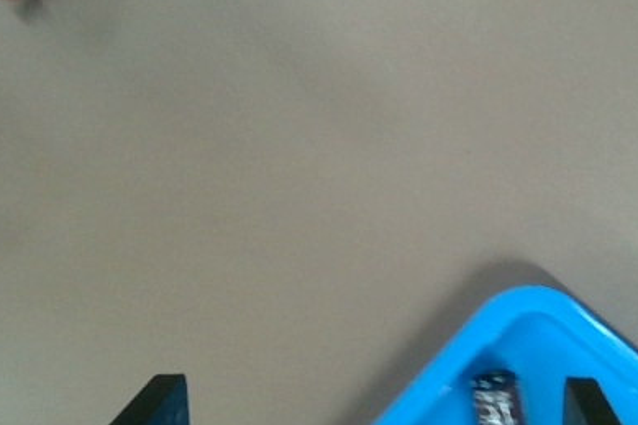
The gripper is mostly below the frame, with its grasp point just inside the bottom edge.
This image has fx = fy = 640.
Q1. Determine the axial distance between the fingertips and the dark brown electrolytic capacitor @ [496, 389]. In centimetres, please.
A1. approximately 19.6 centimetres

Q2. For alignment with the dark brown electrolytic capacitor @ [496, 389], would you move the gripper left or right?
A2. right

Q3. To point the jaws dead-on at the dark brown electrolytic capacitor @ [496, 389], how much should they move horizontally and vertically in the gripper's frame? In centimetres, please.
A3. right 5.7 centimetres, down 8.1 centimetres

